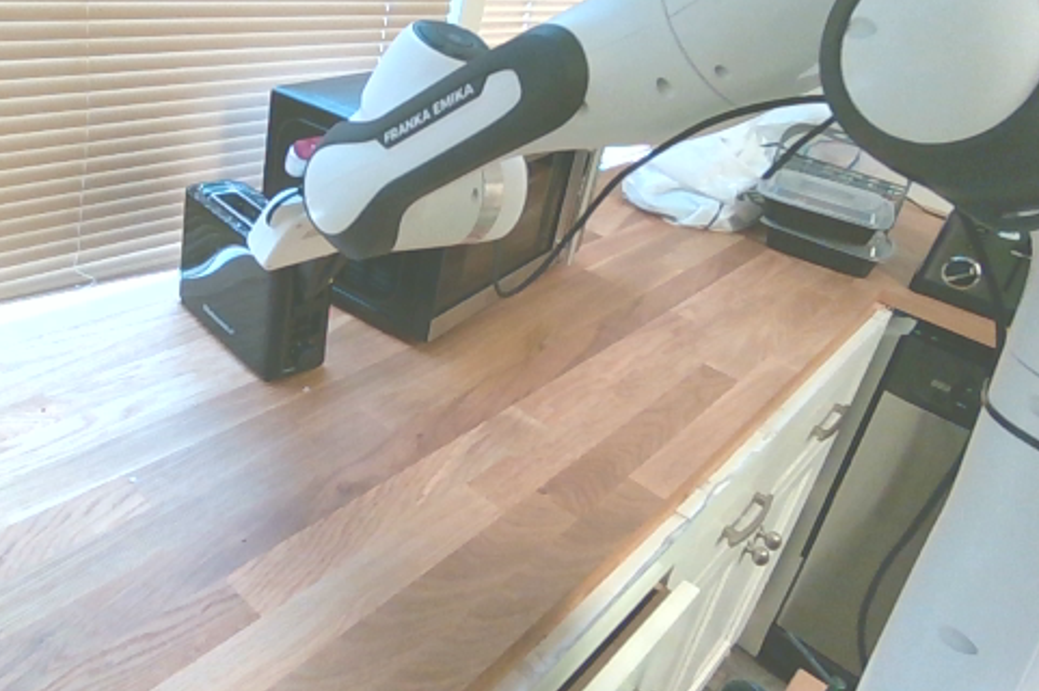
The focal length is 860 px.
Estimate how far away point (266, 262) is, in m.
0.764
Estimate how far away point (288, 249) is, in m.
0.764
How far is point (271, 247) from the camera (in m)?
0.753
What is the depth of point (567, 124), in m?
0.491
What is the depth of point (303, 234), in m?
0.758
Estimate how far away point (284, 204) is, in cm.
72.7
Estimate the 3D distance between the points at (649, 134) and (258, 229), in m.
0.382
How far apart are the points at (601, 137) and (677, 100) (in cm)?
4.9
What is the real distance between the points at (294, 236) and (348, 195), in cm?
17.1
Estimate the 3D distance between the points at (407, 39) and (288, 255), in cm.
22.5
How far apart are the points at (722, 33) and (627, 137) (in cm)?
8.6
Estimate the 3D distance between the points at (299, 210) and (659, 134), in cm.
34.1
